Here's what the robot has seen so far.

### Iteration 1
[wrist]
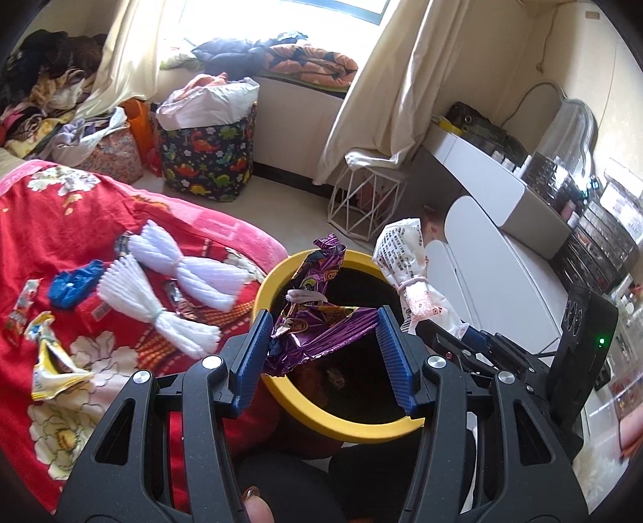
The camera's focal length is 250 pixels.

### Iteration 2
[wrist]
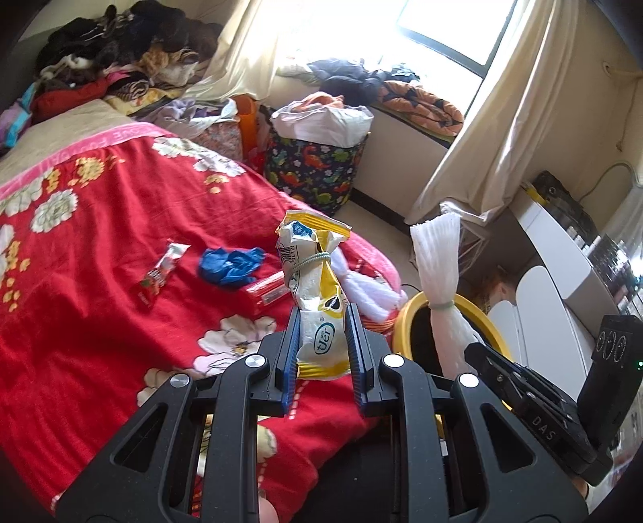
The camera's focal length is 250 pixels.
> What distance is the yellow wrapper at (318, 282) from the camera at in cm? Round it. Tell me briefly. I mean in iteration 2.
That's 12 cm.
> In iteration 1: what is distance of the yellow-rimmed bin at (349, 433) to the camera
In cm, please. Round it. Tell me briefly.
Depth: 18 cm.
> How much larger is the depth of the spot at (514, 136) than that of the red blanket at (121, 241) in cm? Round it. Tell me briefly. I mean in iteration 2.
Depth difference is 57 cm.
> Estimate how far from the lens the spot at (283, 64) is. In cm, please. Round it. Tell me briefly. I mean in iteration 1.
Approximately 106 cm.
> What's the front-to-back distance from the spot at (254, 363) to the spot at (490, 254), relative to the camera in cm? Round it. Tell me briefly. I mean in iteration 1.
The gap is 45 cm.
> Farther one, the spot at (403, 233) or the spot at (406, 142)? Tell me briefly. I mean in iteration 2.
The spot at (403, 233) is the farther one.
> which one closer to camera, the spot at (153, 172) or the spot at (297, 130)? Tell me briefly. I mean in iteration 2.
Looks like the spot at (153, 172).
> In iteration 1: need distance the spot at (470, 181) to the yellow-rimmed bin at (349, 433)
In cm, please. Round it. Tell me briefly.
About 80 cm.
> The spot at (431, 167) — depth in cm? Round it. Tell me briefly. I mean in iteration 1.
About 127 cm.
